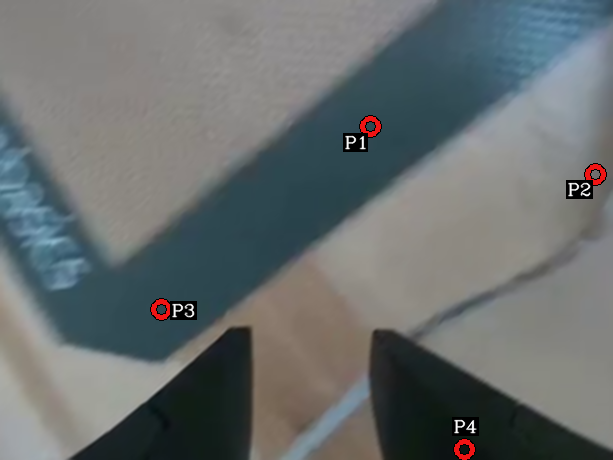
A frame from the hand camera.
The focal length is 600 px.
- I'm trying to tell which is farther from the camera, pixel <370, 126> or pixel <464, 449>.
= pixel <370, 126>
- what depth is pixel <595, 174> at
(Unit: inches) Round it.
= 5
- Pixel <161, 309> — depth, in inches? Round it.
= 5
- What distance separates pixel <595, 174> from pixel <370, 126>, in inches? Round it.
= 2
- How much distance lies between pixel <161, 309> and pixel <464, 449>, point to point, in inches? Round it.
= 3
